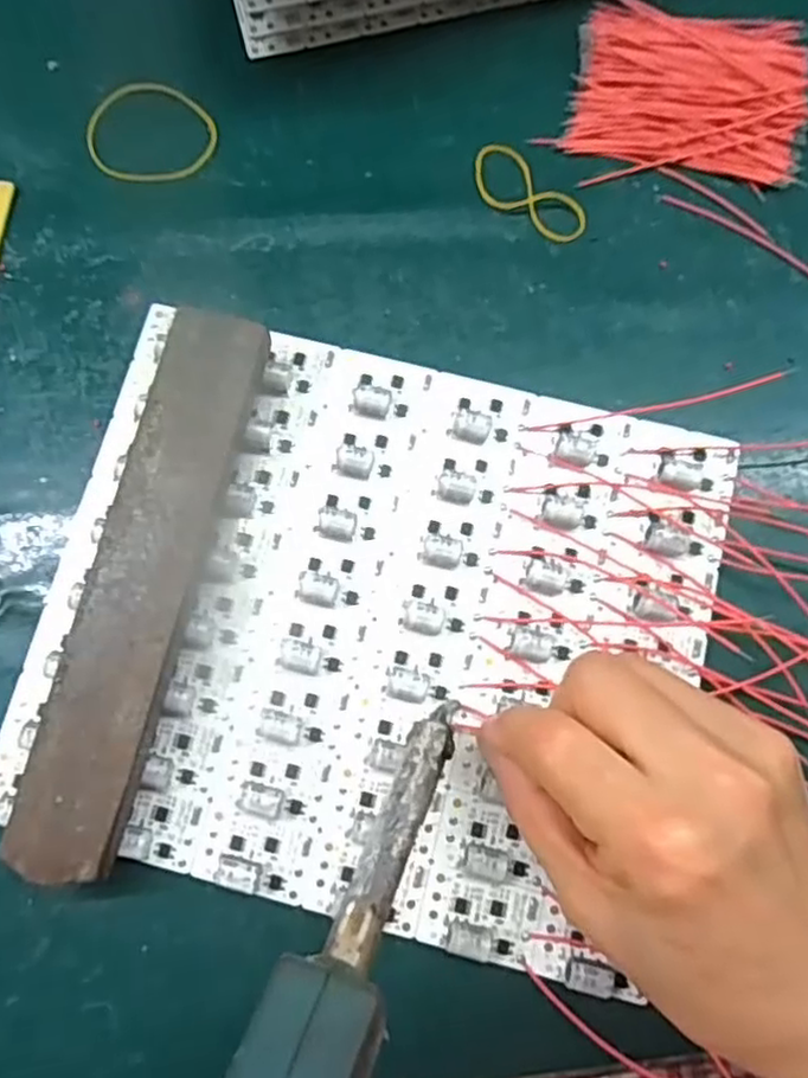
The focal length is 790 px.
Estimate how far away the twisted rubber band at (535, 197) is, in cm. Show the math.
Edges: (477, 152), (580, 238)
Real size ≈ 5.7 cm
Size in the image = √((580 − 477)² + (238 − 152)²) = 134 px
Depth = focal length × real size ÷ size in the image = 790 × 5.7 ÷ 134 = 33.6 cm
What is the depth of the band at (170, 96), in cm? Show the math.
Edges: (84, 132), (219, 132)
Real size ≈ 5.8 cm
Size in the image = 219 − 84 = 135 px
Depth = focal length × real size ÷ size in the image = 790 × 5.8 ÷ 135 = 33.9 cm
